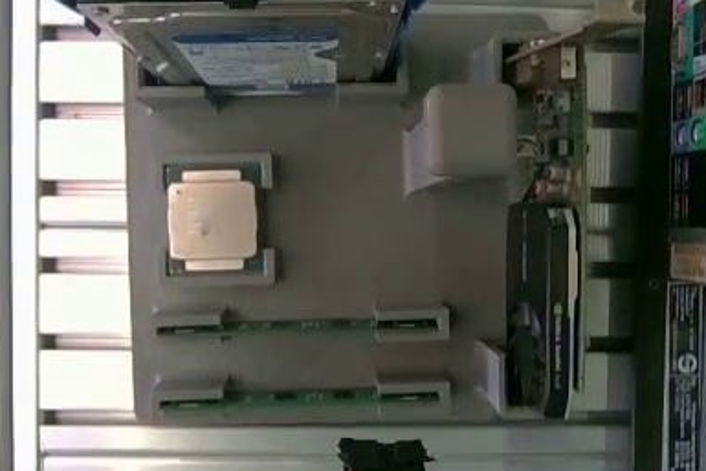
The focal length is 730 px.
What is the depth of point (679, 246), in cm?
35.5
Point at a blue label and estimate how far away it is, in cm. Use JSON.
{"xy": [257, 59], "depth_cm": 28.7}
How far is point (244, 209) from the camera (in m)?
0.355
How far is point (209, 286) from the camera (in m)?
0.367
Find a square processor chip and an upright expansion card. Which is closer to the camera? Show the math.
Square processor chip: at (219, 219), depth ≈ 35.4 cm
Upright expansion card: at (549, 314), depth ≈ 30.2 cm
Compare the depths: 30.2 < 35.4
Answer: upright expansion card
